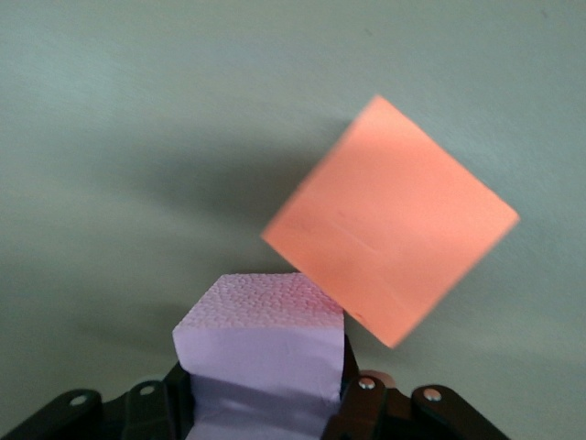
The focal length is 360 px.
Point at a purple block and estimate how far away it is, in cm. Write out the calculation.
Location: (259, 344)
Opposite edges: (179, 358), (343, 355)
Apparent size = √((343 - 179)² + (358 - 355)²) = 164 px
Real size ≈ 5.5 cm
Depth = focal length · real size / apparent size = 360 · 5.5 / 164 = 12.1 cm
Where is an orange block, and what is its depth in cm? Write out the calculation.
Location: (389, 220)
Opposite edges: (329, 295), (449, 155)
Apparent size = √((449 - 329)² + (295 - 155)²) = 184 px
Real size ≈ 5.7 cm
Depth = focal length · real size / apparent size = 360 · 5.7 / 184 = 11.2 cm
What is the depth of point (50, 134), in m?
0.20
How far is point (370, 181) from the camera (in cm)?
11.1
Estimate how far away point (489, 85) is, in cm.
15.7
